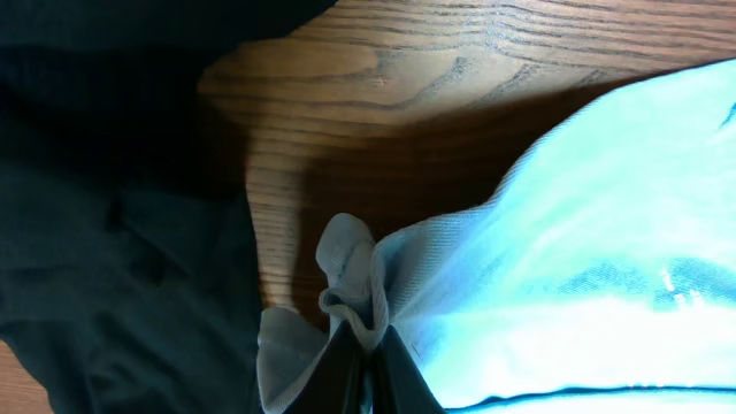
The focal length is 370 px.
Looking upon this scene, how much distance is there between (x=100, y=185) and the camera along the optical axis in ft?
0.377

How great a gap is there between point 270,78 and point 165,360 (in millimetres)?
174

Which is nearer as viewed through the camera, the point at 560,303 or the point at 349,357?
the point at 349,357

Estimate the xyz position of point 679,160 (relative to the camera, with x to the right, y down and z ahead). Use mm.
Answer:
(147, -23, 175)

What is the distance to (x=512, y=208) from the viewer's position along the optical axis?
0.176 metres

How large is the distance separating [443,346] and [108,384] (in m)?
0.195

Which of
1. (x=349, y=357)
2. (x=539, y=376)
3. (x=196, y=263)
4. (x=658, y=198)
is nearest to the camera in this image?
(x=349, y=357)

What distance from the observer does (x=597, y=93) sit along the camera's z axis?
0.556 feet

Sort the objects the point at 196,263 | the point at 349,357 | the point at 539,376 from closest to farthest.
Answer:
the point at 349,357 < the point at 196,263 < the point at 539,376

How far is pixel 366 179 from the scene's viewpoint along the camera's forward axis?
193 millimetres

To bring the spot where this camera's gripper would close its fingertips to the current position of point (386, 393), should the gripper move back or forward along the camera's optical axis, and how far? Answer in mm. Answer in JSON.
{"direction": "back", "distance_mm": 34}

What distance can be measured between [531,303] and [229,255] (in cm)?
16.4

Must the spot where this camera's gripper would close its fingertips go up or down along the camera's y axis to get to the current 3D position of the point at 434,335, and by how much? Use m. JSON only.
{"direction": "down", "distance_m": 0.036}

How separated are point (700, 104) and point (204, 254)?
0.228 meters

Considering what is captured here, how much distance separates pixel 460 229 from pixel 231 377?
167 millimetres

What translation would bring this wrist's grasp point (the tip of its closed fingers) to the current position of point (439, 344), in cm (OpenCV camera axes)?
(4.1, 4.3, 11.4)

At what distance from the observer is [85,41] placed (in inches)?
4.34

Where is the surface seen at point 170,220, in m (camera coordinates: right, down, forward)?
(-0.074, 0.005, 0.139)

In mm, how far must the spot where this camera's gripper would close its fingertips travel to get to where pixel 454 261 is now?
93

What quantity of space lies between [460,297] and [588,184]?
83 mm

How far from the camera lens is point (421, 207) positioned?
0.648ft

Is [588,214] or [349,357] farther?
[588,214]

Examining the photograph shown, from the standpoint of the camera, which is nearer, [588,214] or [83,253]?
[83,253]

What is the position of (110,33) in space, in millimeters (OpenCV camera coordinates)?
(-77, -52, 111)

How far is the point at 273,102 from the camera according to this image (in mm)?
180

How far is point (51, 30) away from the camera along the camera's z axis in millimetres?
107

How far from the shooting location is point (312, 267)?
0.710 ft
